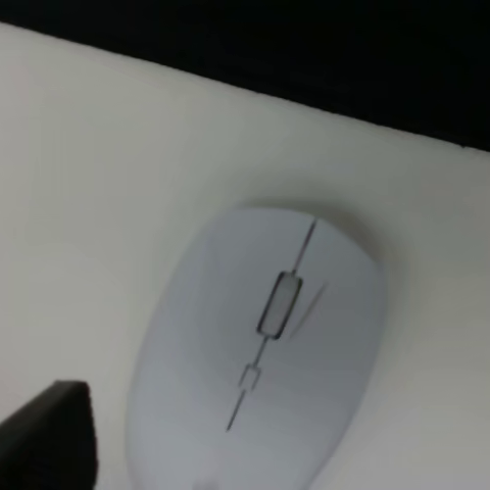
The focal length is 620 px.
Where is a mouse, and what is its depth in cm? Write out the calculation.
Position in the image: (259, 351)
Edge pixels: (149, 326), (362, 397)
Span in pixels = √((362 − 149)² + (397 − 326)²) = 225 px
True span ≈ 7.0 cm
Distance = focal length × true span / span in pixels = 620 × 7.0 / 225 = 19.3 cm
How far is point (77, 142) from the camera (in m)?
0.180
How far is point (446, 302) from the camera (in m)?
0.187
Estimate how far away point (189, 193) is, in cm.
18.3
